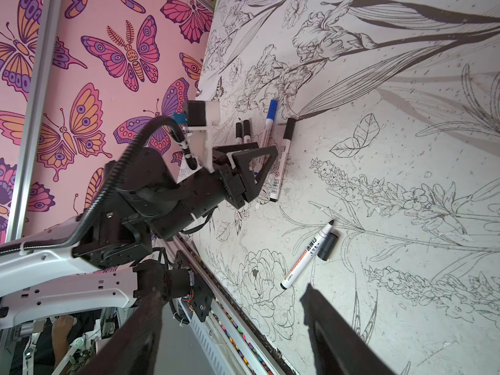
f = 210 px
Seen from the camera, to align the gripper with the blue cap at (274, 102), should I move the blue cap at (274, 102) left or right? left
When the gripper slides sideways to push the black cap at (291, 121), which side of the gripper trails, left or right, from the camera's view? left
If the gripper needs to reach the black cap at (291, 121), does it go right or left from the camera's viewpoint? right
